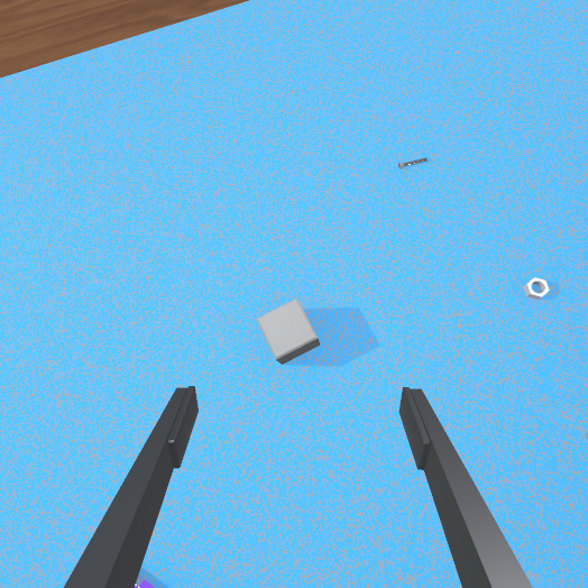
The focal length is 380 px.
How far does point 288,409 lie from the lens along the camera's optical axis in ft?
0.89

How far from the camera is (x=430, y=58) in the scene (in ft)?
1.12

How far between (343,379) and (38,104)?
0.40 meters

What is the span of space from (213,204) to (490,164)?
228 millimetres

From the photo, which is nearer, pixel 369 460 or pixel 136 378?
pixel 369 460

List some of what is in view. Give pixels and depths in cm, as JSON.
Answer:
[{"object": "bolt", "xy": [411, 163], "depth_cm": 31.1}, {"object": "cube", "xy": [288, 331], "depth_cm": 25.4}, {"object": "nut", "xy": [540, 284], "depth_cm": 27.1}]

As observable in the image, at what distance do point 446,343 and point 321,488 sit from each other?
0.430 feet

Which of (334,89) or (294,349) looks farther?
(334,89)

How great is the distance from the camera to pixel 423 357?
270 mm

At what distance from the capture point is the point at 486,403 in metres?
0.26

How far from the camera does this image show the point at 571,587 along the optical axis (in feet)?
0.73

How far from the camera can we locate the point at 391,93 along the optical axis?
1.103ft

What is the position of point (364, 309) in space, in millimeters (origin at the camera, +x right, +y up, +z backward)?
(52, -12, -285)

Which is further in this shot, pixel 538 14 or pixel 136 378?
pixel 538 14

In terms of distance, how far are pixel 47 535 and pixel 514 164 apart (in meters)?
0.44

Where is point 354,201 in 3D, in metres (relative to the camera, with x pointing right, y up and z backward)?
(0.049, 0.075, -0.311)

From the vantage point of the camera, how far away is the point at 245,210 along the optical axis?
32.0 cm

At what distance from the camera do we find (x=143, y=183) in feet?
1.12
